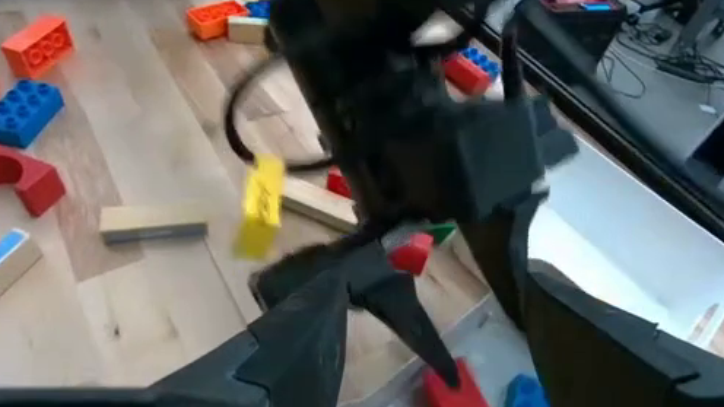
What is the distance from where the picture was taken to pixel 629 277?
0.415 metres

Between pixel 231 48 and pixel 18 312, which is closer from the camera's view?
pixel 18 312

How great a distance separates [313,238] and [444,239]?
0.378 feet

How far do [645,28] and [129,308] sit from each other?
3.318 metres

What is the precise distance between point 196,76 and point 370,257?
385mm

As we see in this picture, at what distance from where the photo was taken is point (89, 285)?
34.6 centimetres

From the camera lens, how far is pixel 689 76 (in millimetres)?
2481

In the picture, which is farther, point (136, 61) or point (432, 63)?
point (136, 61)

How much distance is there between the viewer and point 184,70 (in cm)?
51.7

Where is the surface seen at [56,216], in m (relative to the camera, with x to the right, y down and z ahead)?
(-0.235, 0.010, 0.379)

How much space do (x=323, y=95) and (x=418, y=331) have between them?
0.402ft

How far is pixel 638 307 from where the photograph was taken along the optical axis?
39.9 centimetres

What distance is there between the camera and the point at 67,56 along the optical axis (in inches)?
19.79

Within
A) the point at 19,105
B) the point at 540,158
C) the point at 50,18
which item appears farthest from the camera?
the point at 50,18

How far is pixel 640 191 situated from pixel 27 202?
48.3 cm

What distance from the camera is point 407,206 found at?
21.7cm

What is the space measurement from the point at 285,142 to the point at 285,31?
24.2cm

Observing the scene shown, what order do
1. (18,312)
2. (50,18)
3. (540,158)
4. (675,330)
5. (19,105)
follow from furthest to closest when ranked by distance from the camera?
1. (50,18)
2. (19,105)
3. (675,330)
4. (18,312)
5. (540,158)

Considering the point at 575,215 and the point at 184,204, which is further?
the point at 575,215

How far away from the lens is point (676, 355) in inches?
2.47

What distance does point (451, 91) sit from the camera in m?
0.576

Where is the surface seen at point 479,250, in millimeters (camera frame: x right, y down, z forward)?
(68, 27, 267)

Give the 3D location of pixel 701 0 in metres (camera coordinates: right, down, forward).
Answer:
(2.062, -1.234, 2.728)
